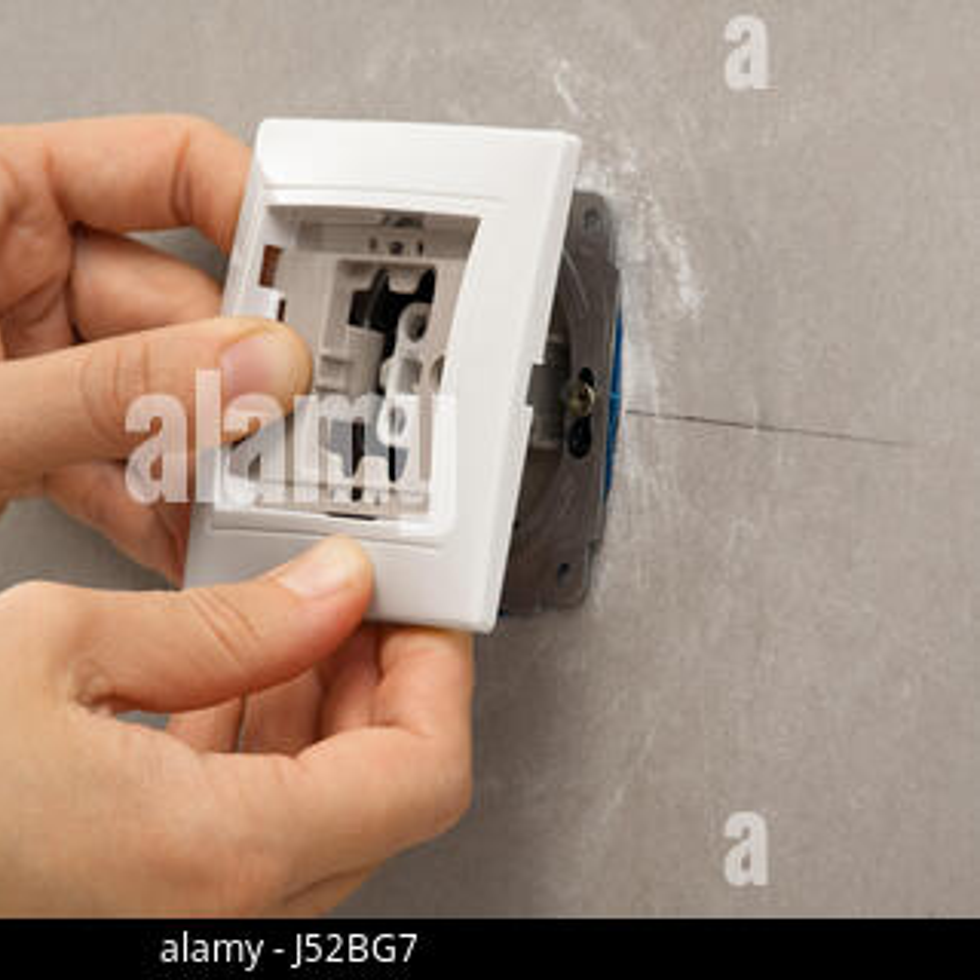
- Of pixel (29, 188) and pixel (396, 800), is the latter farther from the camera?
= No.
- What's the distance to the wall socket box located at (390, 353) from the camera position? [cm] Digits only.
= 38.5
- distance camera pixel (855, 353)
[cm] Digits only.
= 35.6
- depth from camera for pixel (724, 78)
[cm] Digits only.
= 36.8
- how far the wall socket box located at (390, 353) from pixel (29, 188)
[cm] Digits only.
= 7.9
